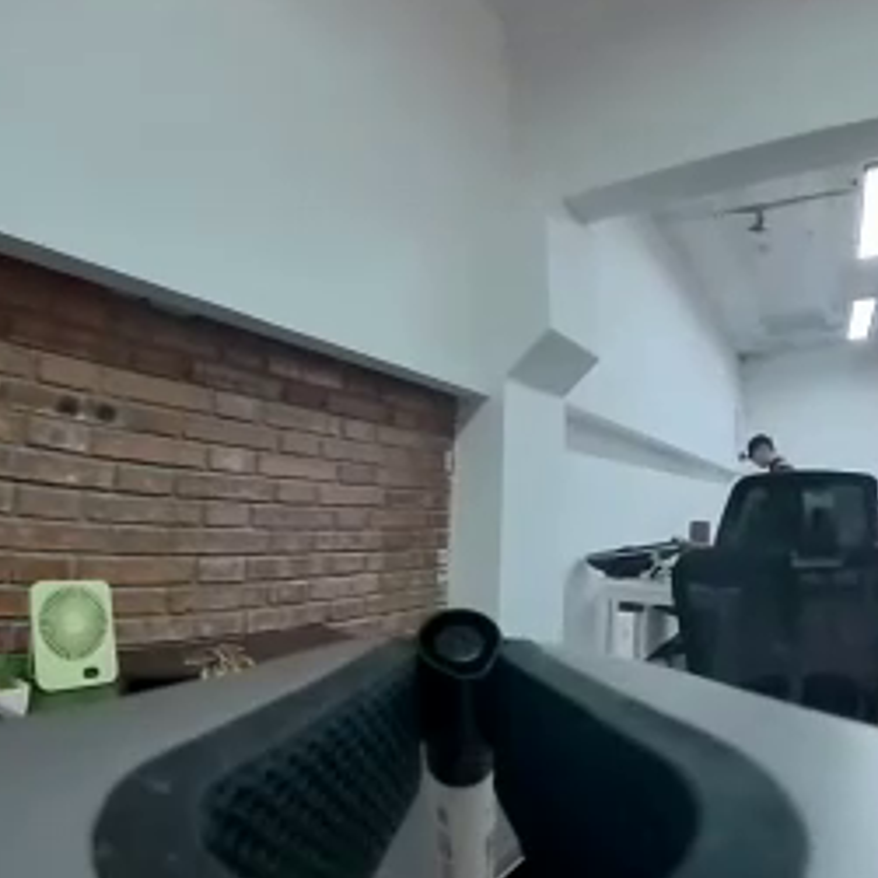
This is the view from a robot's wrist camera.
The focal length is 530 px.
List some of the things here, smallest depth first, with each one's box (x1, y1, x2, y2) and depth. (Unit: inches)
- green square fan: [28, 581, 119, 693]; 26.0 in
- white table: [591, 577, 675, 661]; 80.1 in

